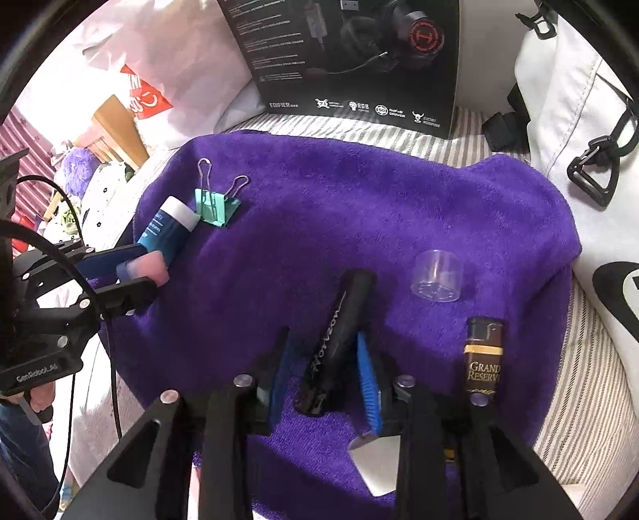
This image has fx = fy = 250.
What's the distance from my viewpoint to the towel at 360,200? ~0.161 metres
How far is the towel at 360,200 away from the black script-marked stick at 340,340? ~0.095 metres
Estimate the camera's range to the brown lighter at 483,356. ~0.100 metres
How far does the camera sit from the surface at 389,106? ~0.180 metres
Which one is farther, camera-wise: the black script-marked stick at 340,340 or the surface at 224,302? the surface at 224,302
Distance of the surface at 373,174 from the lens? ~0.147 metres
Is the surface at 236,382 located more distant from the camera compared to the surface at 336,459? no
The surface at 412,383 or the surface at 236,70, which one's closer? the surface at 412,383
